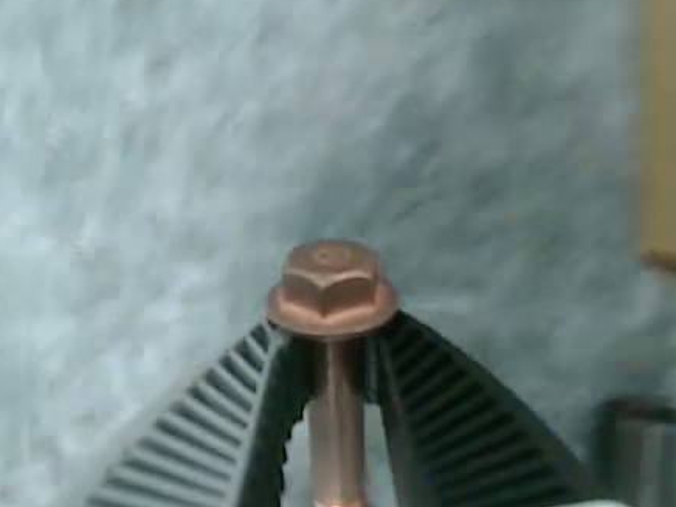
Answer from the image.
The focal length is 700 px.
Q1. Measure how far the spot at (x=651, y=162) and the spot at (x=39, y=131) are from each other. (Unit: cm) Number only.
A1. 12.6

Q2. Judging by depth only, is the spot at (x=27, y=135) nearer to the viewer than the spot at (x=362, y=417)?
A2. No

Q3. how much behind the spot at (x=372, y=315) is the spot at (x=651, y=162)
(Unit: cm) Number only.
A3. 2.5

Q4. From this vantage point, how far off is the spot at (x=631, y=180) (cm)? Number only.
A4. 14.3

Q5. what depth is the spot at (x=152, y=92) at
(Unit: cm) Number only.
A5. 14.8

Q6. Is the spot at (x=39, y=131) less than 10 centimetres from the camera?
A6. No

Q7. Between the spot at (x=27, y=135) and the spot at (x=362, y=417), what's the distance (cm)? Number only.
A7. 9.0

